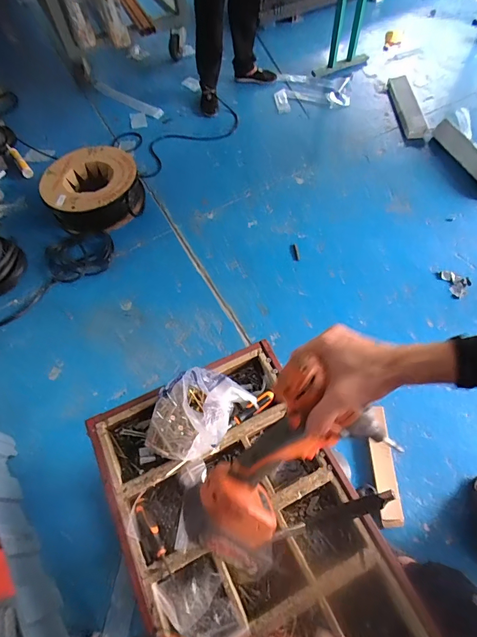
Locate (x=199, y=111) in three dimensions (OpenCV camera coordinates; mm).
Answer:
(-226, -1189, 2129)

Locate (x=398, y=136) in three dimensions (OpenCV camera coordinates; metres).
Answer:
(0.811, -0.924, 1.879)

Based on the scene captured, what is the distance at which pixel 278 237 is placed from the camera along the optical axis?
5.579ft

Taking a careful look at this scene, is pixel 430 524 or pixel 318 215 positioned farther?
pixel 318 215

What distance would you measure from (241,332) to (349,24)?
2.115m

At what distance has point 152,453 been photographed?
2.045ft

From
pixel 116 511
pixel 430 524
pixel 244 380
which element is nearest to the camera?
pixel 116 511

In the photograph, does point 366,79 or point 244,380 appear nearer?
point 244,380

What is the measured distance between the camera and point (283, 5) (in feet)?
7.411

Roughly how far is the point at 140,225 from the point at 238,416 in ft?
4.464

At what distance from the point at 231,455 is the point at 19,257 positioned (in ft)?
4.884

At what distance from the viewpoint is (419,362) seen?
36.1 cm

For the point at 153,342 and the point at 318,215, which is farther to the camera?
the point at 318,215

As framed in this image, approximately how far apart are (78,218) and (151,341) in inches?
26.89

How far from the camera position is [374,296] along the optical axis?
5.008 feet

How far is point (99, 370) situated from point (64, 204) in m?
0.724

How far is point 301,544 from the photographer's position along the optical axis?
574mm

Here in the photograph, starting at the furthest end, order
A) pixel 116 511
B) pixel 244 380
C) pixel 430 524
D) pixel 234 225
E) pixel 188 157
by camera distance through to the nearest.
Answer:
pixel 188 157 → pixel 234 225 → pixel 430 524 → pixel 244 380 → pixel 116 511

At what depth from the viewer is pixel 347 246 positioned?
5.425ft

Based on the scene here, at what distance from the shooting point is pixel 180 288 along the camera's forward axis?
1.573m

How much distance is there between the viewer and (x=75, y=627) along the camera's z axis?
1020mm

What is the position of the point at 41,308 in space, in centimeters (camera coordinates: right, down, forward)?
(-84.2, -4.3, 158.2)

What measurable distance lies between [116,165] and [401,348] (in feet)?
5.689
